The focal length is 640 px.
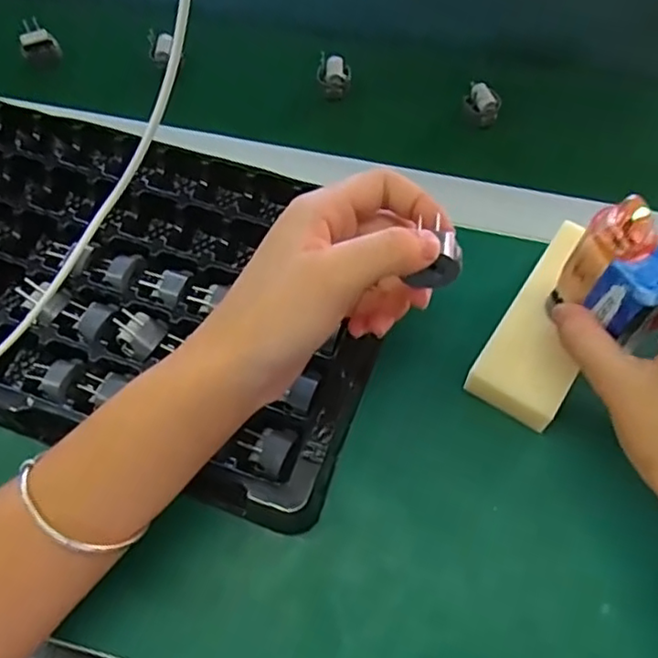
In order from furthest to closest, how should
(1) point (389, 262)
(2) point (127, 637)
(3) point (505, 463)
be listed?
(3) point (505, 463) → (2) point (127, 637) → (1) point (389, 262)

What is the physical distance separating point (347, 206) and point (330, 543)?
0.175 metres

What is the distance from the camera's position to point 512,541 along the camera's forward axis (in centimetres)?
33.0

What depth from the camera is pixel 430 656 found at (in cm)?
31.2

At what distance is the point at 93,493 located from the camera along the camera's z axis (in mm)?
275

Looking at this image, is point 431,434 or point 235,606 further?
point 431,434

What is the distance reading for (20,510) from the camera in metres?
0.272

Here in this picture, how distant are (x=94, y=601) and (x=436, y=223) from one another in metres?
0.248

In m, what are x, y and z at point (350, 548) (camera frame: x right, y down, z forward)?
(0.011, 0.115, 0.334)

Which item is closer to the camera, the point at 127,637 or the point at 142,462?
the point at 142,462

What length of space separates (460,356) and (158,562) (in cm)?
20.1

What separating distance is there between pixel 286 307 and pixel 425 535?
6.08 inches

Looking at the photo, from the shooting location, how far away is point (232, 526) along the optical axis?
1.119 ft

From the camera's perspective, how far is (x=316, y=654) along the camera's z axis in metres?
0.315

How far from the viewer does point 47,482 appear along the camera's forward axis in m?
0.277

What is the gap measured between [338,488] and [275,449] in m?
0.042

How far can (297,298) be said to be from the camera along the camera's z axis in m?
0.262

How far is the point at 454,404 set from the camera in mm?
365

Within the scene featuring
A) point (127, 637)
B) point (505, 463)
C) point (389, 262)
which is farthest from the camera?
point (505, 463)

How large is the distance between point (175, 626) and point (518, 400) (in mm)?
213

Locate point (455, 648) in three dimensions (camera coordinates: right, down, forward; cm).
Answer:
(6.2, 15.7, 31.2)

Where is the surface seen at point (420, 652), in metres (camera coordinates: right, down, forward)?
(0.045, 0.159, 0.313)

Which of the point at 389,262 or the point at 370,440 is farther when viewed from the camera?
the point at 370,440
